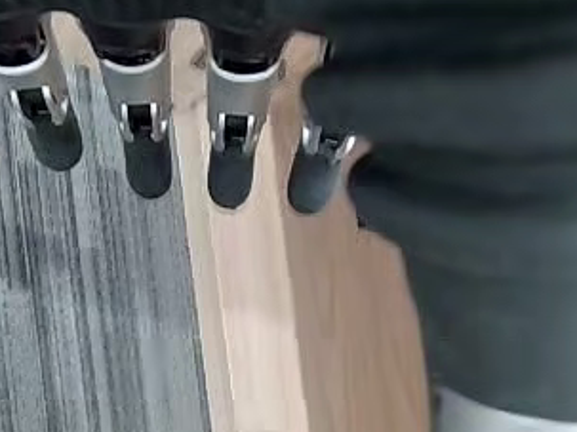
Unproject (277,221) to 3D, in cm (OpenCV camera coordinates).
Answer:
(-1.5, 0.8, 72.8)

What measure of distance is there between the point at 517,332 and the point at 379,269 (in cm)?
73.5

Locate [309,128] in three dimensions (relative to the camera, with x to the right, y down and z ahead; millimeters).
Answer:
(4, -20, 154)

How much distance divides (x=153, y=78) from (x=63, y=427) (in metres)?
0.537

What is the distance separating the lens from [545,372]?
6.9 centimetres

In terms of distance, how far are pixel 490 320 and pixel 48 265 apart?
2.040 feet

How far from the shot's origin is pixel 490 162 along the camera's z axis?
63 millimetres

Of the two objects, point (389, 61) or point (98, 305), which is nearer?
point (389, 61)

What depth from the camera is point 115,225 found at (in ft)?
2.236

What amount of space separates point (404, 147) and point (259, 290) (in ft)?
2.071

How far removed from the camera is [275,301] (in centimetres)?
70.0

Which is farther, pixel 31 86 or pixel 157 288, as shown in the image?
pixel 157 288

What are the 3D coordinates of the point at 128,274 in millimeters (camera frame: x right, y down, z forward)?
(-184, 65, 675)

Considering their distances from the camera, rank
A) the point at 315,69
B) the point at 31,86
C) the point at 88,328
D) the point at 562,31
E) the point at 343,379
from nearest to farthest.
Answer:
the point at 562,31, the point at 315,69, the point at 31,86, the point at 88,328, the point at 343,379

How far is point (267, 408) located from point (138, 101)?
0.557m

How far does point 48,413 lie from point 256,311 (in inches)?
10.21

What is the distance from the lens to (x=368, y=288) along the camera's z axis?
30.66 inches

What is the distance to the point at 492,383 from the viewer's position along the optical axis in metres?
0.073

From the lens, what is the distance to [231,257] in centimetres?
68.3

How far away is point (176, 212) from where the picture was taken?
73.2 centimetres

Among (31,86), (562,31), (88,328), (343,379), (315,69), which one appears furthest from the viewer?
(343,379)

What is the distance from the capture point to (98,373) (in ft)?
2.032

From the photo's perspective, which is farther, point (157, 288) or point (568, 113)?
point (157, 288)
